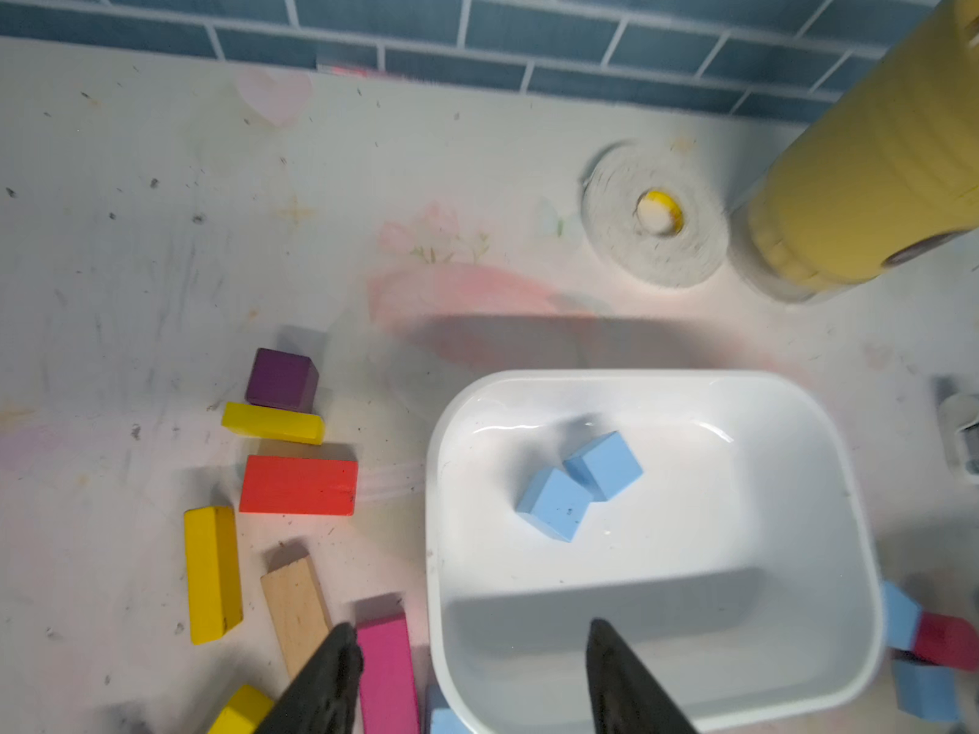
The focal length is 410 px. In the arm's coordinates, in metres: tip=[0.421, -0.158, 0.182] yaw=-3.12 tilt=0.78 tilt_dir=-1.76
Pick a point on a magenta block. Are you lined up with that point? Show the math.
Magenta block: at (387, 668)
Going straight down, the gripper lands at: (425, 573)
Gap right in the image ≈ -0.015 m
Gap up in the image ≈ -0.050 m
Image right, in the arm's axes = (cos(yaw), sin(yaw)) = (cos(-3.12), sin(-3.12)) = (-1.000, -0.022)
Image up, in the arm's axes = (-sin(yaw), cos(yaw)) = (0.022, -1.000)
Move = gap right · image right + gap up · image up = -0.015 · (-1.000, -0.022) + (-0.050) · (0.022, -1.000) = (0.014, 0.050) m
Target = tip + move = (0.421, -0.158) + (0.014, 0.050) = (0.435, -0.108) m
Distance to move = √(0.014² + 0.050²) = 0.052 m
Lined up (within 0.02 m)? 0.052 ≥ 0.02, so no
